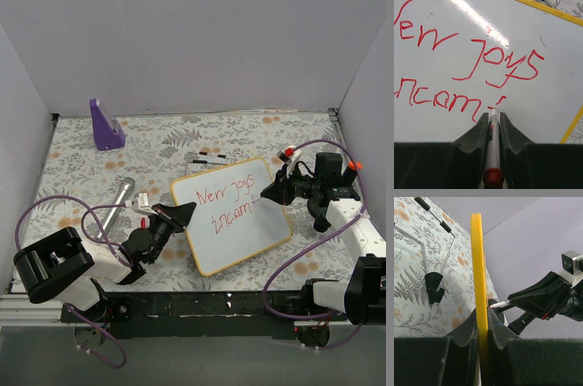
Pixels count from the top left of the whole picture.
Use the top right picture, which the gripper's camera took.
How do the point at (524, 130) and the marker at (493, 137) compare, which is closer to the camera? Use a full sentence. Of the point at (524, 130) and the marker at (493, 137), nearest the camera position is the marker at (493, 137).
What's the range from the camera to the point at (472, 6) in m? Use a full sentence. From the viewpoint of this photo, the point at (472, 6) is 0.168 m away.
Distance between the point at (520, 115) and the marker at (493, 137) please
Answer in m. Use a full sentence. As the crow flies, the point at (520, 115) to the marker at (493, 137) is 0.093 m.
What's the distance to the point at (520, 115) from the camera position in m? Use a full sentence. The point at (520, 115) has a depth from the camera of 0.187 m.
